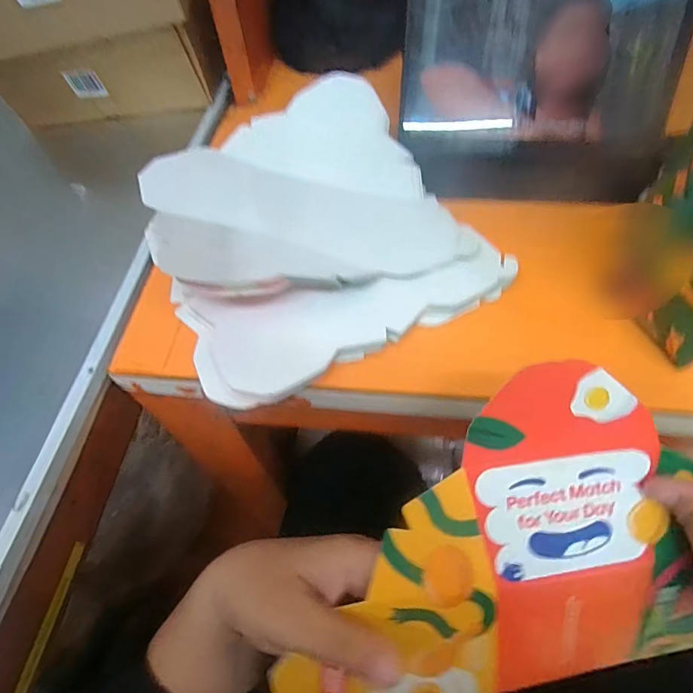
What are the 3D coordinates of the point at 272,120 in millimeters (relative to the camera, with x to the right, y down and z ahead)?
(-76, -232, 442)

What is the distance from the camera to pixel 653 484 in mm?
221

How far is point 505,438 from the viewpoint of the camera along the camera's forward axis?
220 mm

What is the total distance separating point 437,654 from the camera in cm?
22.9

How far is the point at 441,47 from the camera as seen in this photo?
41.7 centimetres

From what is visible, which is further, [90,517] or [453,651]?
[90,517]

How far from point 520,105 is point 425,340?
272 mm

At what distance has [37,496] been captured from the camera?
11.50 inches

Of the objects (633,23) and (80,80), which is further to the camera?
(80,80)

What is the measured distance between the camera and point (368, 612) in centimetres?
21.4

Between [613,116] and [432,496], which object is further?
[613,116]

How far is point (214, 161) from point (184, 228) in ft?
0.346

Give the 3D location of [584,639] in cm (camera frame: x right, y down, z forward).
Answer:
(13.4, 16.5, 24.3)

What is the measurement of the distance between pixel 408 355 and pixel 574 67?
0.320 meters

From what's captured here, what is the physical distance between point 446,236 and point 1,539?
0.390 m

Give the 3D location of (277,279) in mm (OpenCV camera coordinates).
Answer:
(-51, -49, 320)

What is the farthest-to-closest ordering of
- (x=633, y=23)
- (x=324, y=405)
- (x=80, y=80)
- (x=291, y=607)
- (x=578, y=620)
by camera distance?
(x=80, y=80)
(x=633, y=23)
(x=324, y=405)
(x=578, y=620)
(x=291, y=607)

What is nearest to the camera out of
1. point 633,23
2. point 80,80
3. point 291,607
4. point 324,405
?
point 291,607

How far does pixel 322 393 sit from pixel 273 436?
0.871 feet

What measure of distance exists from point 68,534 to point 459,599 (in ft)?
0.934

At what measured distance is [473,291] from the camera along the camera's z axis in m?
0.346

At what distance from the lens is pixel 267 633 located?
0.669 feet

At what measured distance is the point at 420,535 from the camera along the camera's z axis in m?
0.218
